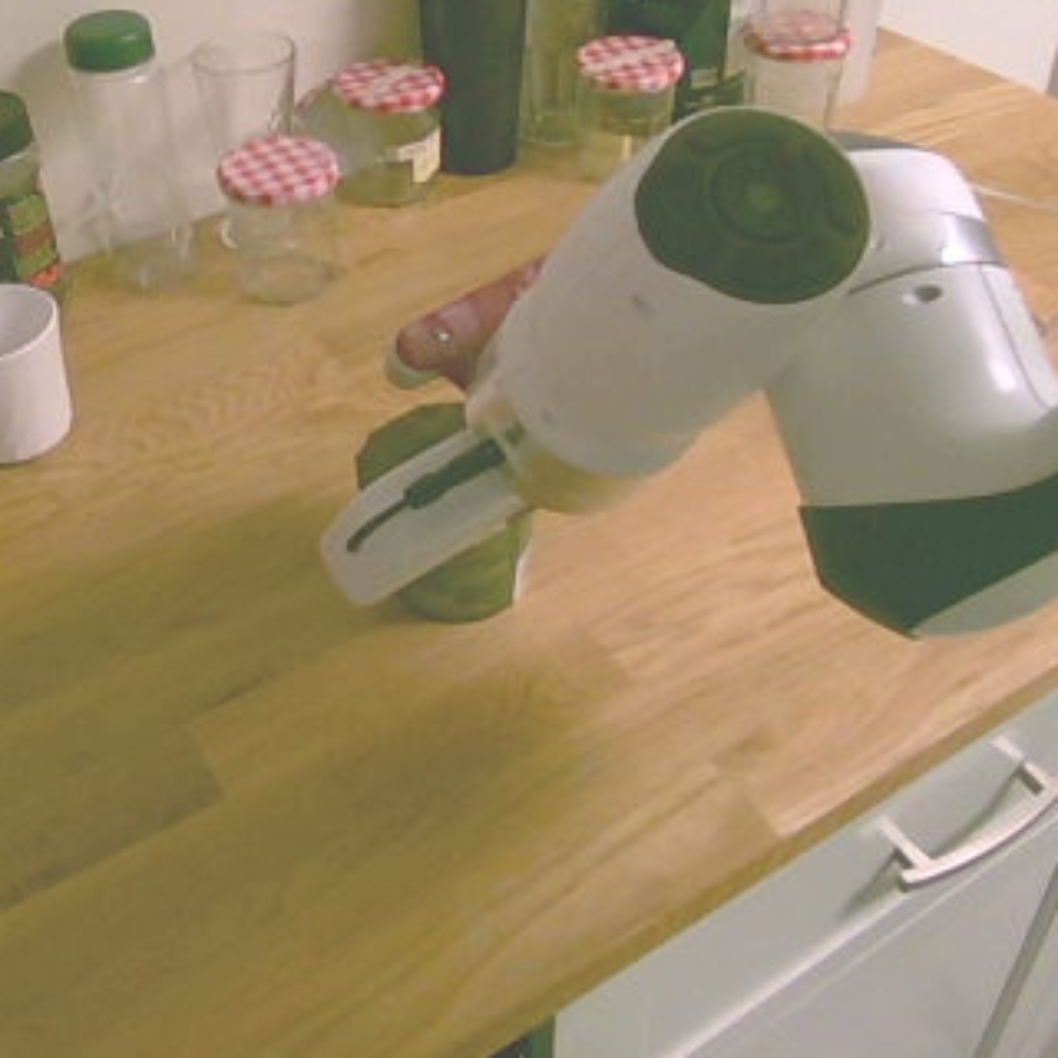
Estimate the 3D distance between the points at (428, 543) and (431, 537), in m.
0.003
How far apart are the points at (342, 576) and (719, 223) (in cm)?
24.3
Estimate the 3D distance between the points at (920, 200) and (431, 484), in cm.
20.2
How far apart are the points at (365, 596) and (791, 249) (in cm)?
24.5
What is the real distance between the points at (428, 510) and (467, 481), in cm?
2.2
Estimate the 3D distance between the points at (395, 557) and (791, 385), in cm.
16.6
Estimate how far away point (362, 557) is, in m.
0.532
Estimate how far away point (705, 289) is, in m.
0.390
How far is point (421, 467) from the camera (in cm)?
52.1
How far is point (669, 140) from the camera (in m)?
0.411
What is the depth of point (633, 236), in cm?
40.1
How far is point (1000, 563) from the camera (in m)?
0.404
